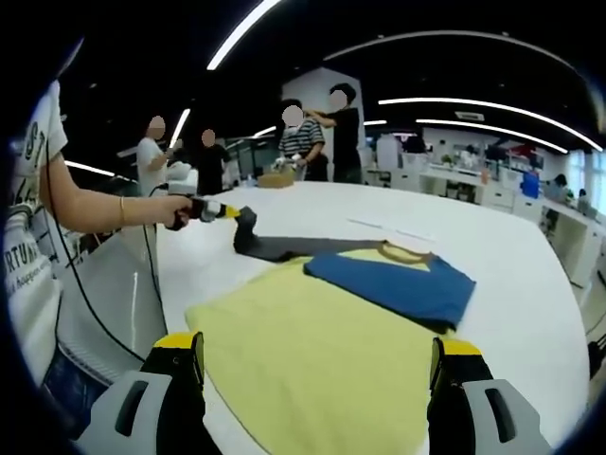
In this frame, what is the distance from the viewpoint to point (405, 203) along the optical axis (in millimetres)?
786

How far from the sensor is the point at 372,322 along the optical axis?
24.9 cm

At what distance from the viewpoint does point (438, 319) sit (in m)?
0.219

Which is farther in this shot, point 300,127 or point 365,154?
point 365,154

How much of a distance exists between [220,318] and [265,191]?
119.8 cm

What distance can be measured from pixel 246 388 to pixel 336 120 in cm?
187.0

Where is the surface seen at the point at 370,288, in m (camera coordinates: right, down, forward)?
(0.094, 0.073, 0.313)

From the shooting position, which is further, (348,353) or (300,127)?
(300,127)

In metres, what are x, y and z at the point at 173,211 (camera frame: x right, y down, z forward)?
(-0.267, -0.062, 0.317)

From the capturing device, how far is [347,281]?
33.7 centimetres

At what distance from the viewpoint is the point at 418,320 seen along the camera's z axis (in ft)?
0.776

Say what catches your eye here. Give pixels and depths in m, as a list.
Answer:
- yellow T-shirt (312,351): 0.218 m
- grey sleeve (284,246): 0.486 m
- brown collar (402,251): 0.413 m

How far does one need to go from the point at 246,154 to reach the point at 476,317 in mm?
5087

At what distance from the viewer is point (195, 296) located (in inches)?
12.88

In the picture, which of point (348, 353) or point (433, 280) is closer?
point (348, 353)

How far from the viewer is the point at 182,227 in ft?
1.147

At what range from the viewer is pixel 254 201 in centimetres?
104.9

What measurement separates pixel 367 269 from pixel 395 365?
0.201 m
